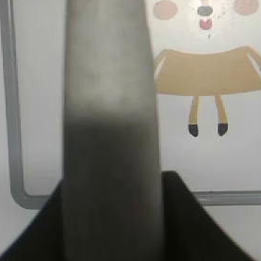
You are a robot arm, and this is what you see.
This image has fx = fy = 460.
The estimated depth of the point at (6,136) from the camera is 26.6 centimeters.
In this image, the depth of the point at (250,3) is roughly 24.7 centimeters.
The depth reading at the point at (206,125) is 25.6 centimeters.
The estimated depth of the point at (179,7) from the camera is 25.0 centimeters.
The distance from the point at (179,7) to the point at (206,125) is 6.6 centimeters.
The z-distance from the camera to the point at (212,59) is 25.2 centimeters.
